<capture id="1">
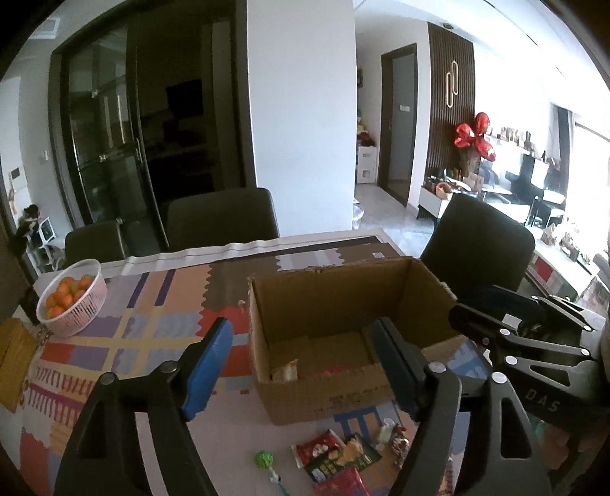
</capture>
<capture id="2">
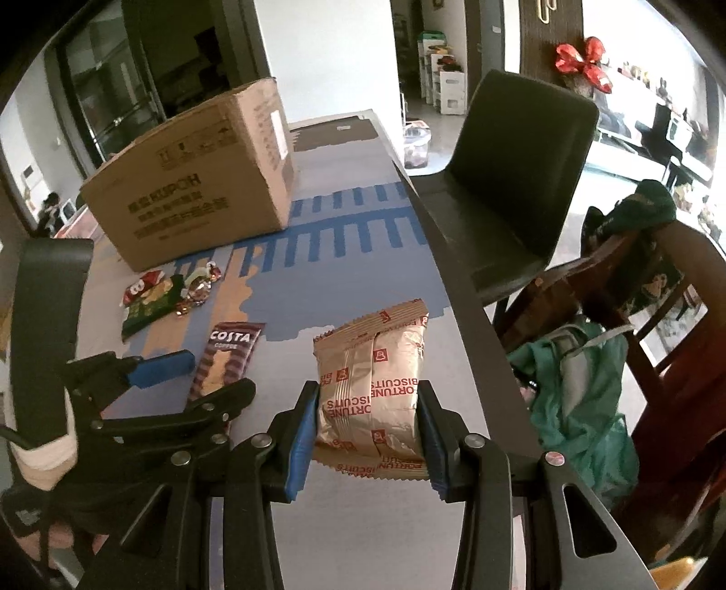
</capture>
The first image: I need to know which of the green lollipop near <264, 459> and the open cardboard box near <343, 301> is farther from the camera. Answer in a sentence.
Measured from the camera, the farther of the green lollipop near <264, 459> and the open cardboard box near <343, 301> is the open cardboard box.
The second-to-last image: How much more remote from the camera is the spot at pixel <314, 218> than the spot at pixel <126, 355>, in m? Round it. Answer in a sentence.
Measured from the camera, the spot at pixel <314, 218> sits behind the spot at pixel <126, 355> by 1.14 m.
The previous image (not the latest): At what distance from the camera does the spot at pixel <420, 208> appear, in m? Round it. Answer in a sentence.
The spot at pixel <420, 208> appears at a camera distance of 2.32 m.
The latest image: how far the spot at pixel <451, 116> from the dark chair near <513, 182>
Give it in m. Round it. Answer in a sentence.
The segment joining the spot at pixel <451, 116> and the dark chair near <513, 182> has a length of 3.10 m.
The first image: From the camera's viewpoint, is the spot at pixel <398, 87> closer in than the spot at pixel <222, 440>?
no
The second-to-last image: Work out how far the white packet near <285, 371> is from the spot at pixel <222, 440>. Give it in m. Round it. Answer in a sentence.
The distance of the white packet near <285, 371> from the spot at pixel <222, 440> is about 0.14 m.
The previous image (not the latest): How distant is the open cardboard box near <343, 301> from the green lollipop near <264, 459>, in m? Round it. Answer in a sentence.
The real-world distance between the green lollipop near <264, 459> and the open cardboard box near <343, 301> is approximately 0.24 m.
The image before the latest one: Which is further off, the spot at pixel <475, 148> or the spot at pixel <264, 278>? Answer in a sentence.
Of the pair the spot at pixel <475, 148> and the spot at pixel <264, 278>, the one farther out is the spot at pixel <475, 148>.
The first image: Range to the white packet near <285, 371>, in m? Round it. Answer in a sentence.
The z-distance from the camera to the white packet near <285, 371> is 0.31 m.
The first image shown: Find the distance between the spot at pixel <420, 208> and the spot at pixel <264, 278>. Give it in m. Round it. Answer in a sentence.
The spot at pixel <420, 208> and the spot at pixel <264, 278> sit about 2.52 m from each other.
